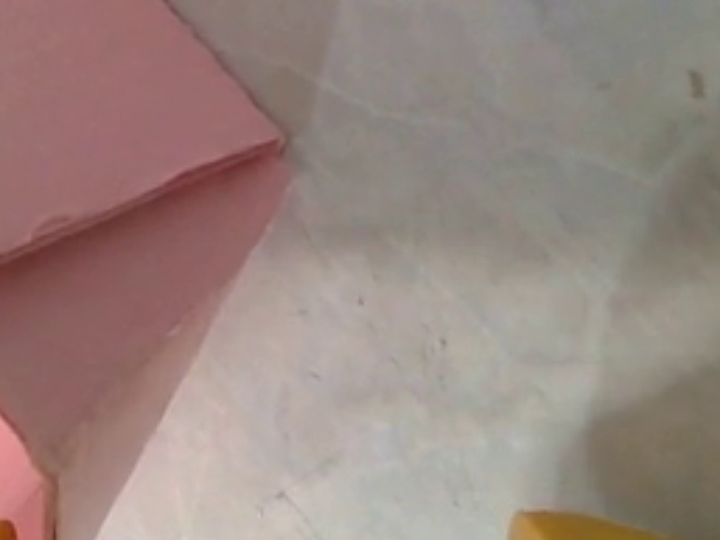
[request] How long would a straight line from pixel (180, 521) to pixel (292, 242) be?
a) 14.6 cm
b) 8.4 cm
c) 2.8 cm
d) 4.9 cm
[reply] d
[request] So which is further, pixel (180, 521) or pixel (292, 242)?
a) pixel (180, 521)
b) pixel (292, 242)
[reply] a
[request] pixel (617, 88) or pixel (463, 404) nearer to camera
a) pixel (463, 404)
b) pixel (617, 88)
[reply] b
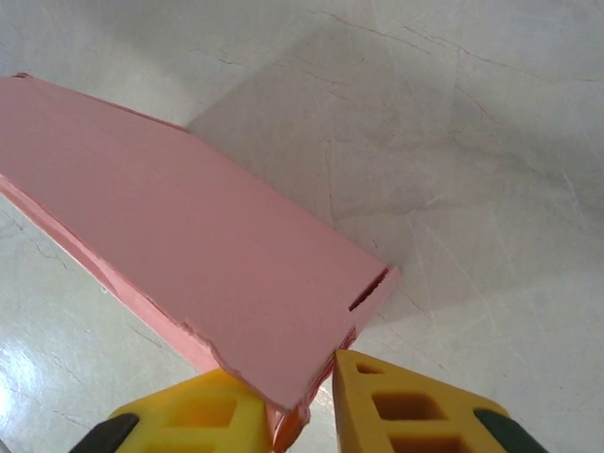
[request] How long would a straight line from pixel (302, 388) to pixel (17, 330) be?
a) 49.5 cm
b) 134.4 cm
c) 81.5 cm
d) 30.0 cm
[reply] d
[request] So which is further, pixel (302, 388) or pixel (380, 224)?
a) pixel (302, 388)
b) pixel (380, 224)
[reply] b
[request] pixel (515, 295) or pixel (55, 411) nearer to camera
a) pixel (55, 411)
b) pixel (515, 295)
[reply] b
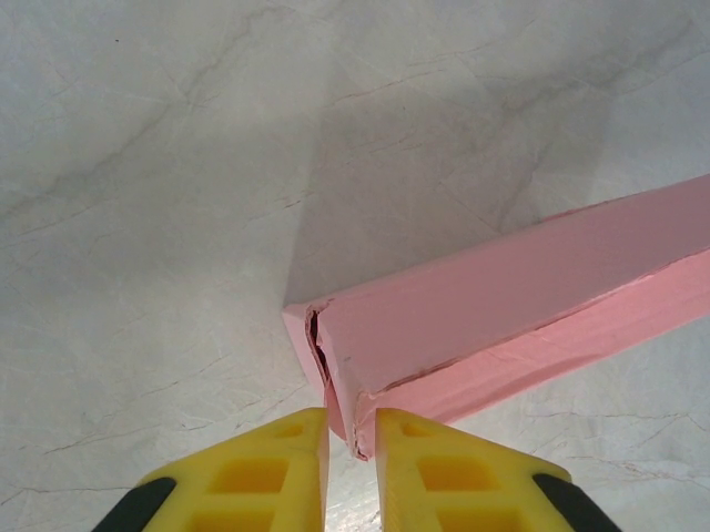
[request] How long would a straight line from pixel (515, 57) to pixel (274, 346) be?
a) 31.7 cm
b) 21.3 cm
c) 9.7 cm
d) 14.4 cm
[reply] b
[request] So which is further, pixel (274, 346) or pixel (515, 57)?
a) pixel (274, 346)
b) pixel (515, 57)
[reply] b
[request] pixel (630, 126) or pixel (324, 61) nearer to camera
a) pixel (324, 61)
b) pixel (630, 126)
[reply] a
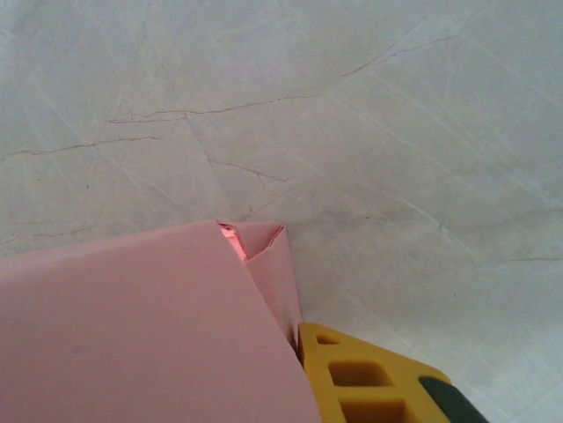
[request] How long would a straight line from pixel (297, 299) to pixel (375, 90) be?
a) 6.8 cm
b) 13.7 cm
c) 27.3 cm
d) 54.6 cm
[reply] a
